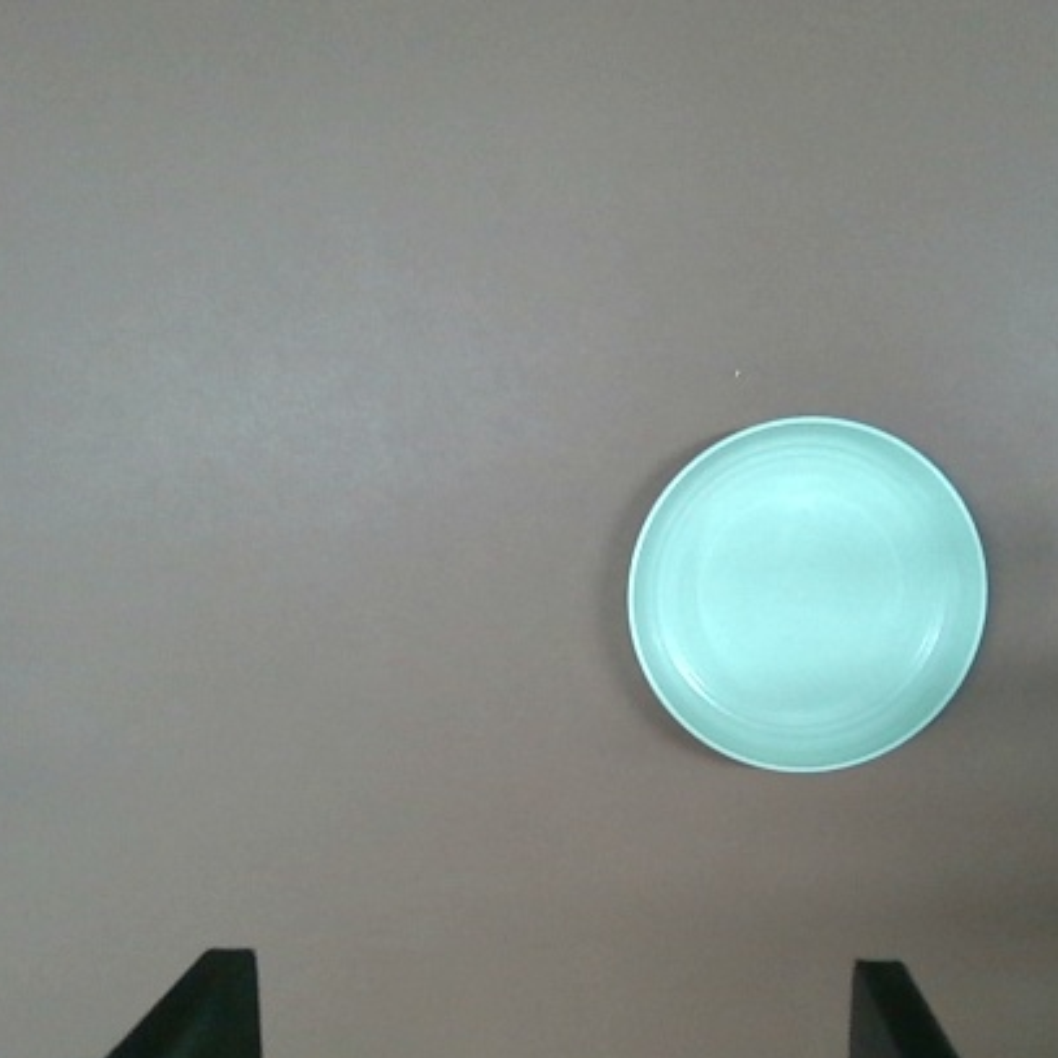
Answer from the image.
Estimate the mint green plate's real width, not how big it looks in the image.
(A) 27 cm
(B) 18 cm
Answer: B
